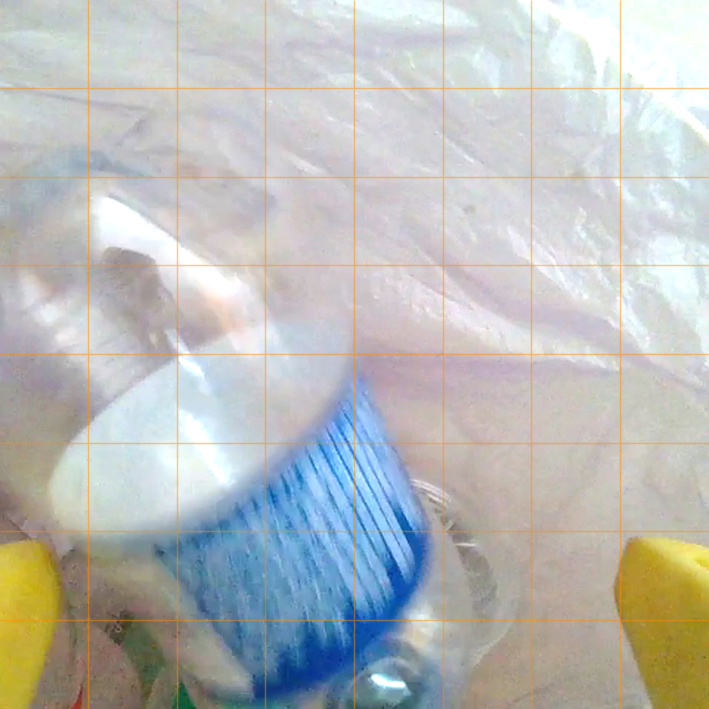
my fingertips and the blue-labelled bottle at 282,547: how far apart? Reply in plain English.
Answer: Around 10 millimetres to the blue-labelled bottle at 282,547.
